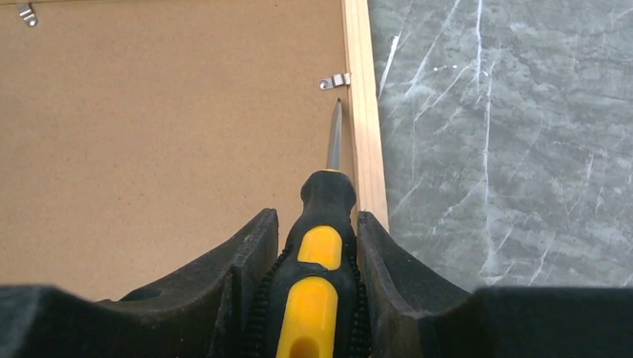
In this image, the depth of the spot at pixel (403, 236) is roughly 24.2 centimetres.
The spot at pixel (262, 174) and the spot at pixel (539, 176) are 16.9 centimetres apart.
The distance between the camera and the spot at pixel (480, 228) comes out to 24.1 centimetres.
